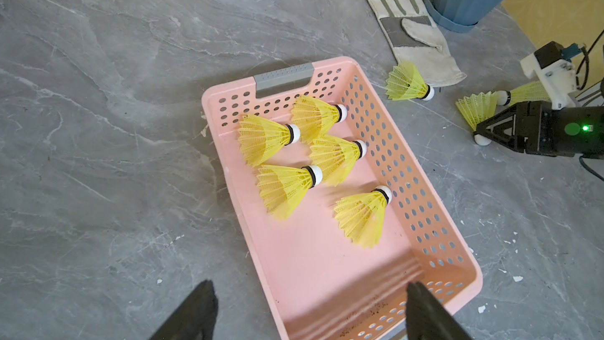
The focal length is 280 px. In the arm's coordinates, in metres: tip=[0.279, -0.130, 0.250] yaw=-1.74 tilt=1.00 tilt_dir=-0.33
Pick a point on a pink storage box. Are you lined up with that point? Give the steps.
Pink storage box: pixel (333, 286)
Going straight down, the gripper lands at: (252, 304)
Offset right in the picture ≈ 0.093 m
Offset up in the picture ≈ 0.016 m
Picture right, in the arm's axes = (cos(yaw), sin(yaw)) = (cos(-1.74), sin(-1.74)) = (-0.168, -0.986)
Picture up, in the arm's axes = (-sin(yaw), cos(yaw)) = (0.986, -0.168)
Move = offset right × picture right + offset up × picture up = 0.093 × (-0.168, -0.986) + 0.016 × (0.986, -0.168) = (0.000, -0.094) m
New position = tip + move = (0.279, -0.130) + (0.000, -0.094) = (0.279, -0.224) m
Distance to move = √(0.000² + (-0.094)²) = 0.094 m
Lined up (within 0.02 m)? 0.094 ≥ 0.02, so no
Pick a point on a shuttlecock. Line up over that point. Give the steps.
Shuttlecock: pixel (263, 137)
Going straight down, the gripper lands at: (252, 304)
Offset right in the picture ≈ -0.005 m, ignoring height (the point only appears right of the landing spot because of the viewpoint)
Offset up in the picture ≈ 0.165 m
Picture right, in the arm's axes = (cos(yaw), sin(yaw)) = (cos(-1.74), sin(-1.74)) = (-0.168, -0.986)
Picture up, in the arm's axes = (-sin(yaw), cos(yaw)) = (0.986, -0.168)
Move = offset right × picture right + offset up × picture up = -0.005 × (-0.168, -0.986) + 0.165 × (0.986, -0.168) = (0.164, -0.023) m
New position = tip + move = (0.279, -0.130) + (0.164, -0.023) = (0.443, -0.153) m
Distance to move = √(0.164² + (-0.023)²) = 0.166 m
Lined up already (within 0.02 m)? 0.166 ≥ 0.02, so no
